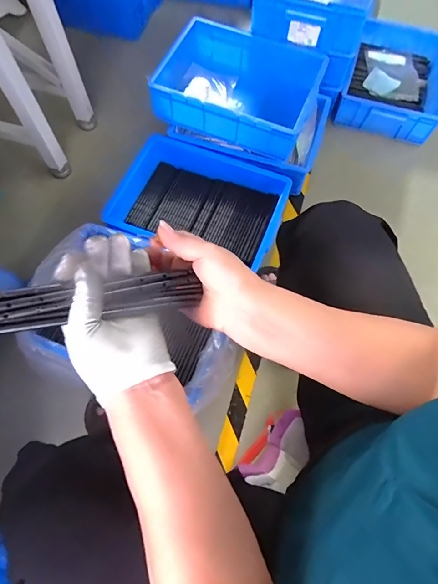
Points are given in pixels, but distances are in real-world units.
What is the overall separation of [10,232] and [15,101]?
34.6cm

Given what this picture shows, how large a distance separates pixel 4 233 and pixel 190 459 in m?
0.952

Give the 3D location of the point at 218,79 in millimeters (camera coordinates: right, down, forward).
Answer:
(-1, -633, 1059)

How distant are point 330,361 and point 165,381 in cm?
15.3

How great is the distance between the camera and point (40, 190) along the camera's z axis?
103.2 centimetres

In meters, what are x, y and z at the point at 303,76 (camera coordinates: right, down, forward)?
(0.243, -0.621, 1.025)

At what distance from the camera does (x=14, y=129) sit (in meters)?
0.901

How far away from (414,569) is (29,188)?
1137mm

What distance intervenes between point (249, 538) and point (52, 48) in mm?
1133

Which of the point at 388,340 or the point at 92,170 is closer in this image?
the point at 388,340

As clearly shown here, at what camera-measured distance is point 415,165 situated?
124.4cm

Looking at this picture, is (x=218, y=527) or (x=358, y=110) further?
(x=358, y=110)

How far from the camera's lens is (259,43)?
3.347 ft

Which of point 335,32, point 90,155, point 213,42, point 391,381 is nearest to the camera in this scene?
point 391,381

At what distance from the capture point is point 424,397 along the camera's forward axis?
0.314 m

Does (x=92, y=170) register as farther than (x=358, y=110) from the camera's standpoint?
Yes

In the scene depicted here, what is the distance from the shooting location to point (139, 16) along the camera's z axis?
4.120 ft

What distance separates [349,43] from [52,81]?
2.705 feet

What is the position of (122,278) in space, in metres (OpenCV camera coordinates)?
(-0.091, -0.013, 0.335)

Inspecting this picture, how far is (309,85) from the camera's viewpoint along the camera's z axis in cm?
102.7

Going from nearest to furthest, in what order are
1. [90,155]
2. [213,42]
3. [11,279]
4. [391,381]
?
[391,381] → [11,279] → [213,42] → [90,155]

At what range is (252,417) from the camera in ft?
2.626

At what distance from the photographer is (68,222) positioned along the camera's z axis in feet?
3.524
